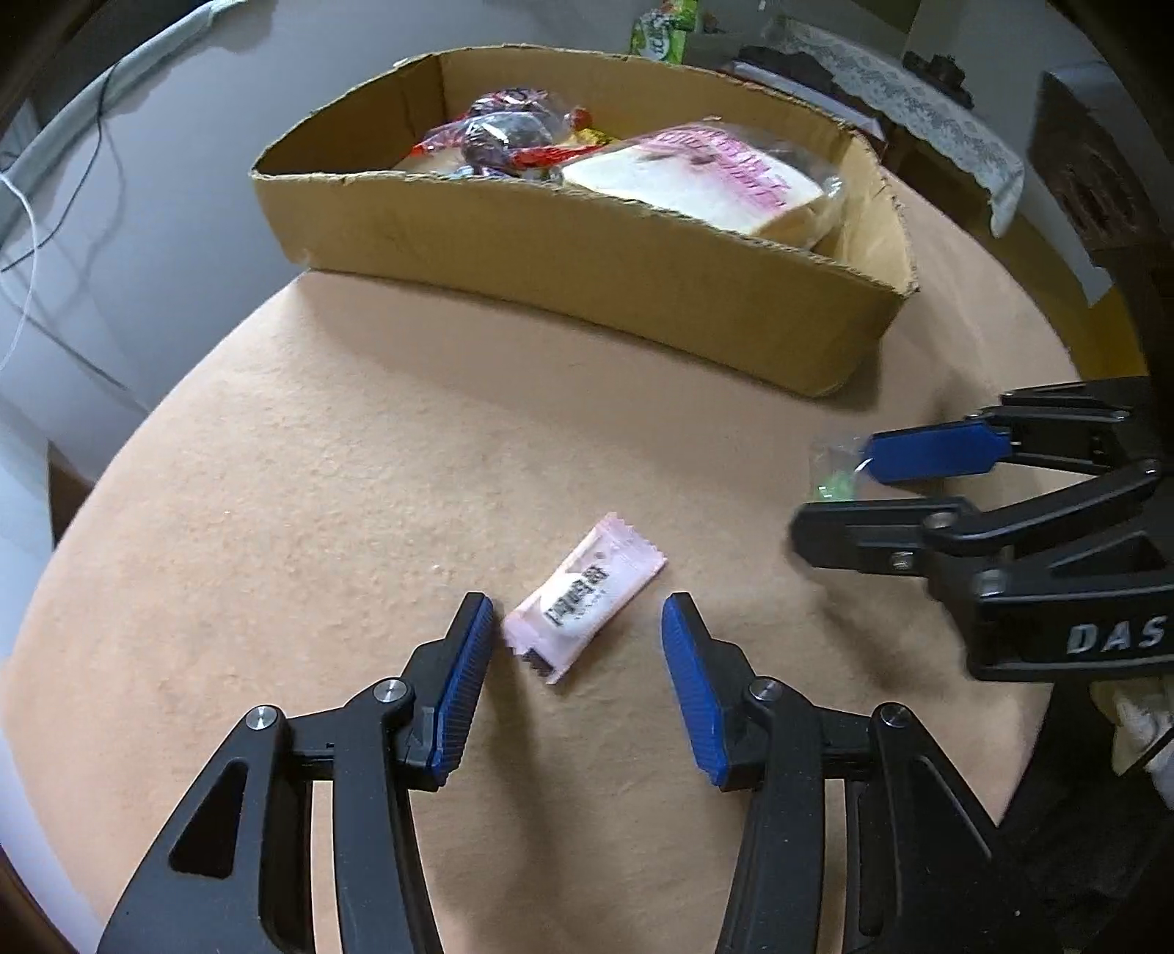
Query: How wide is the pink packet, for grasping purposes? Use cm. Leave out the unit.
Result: 2.0
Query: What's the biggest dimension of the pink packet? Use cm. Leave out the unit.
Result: 4.9
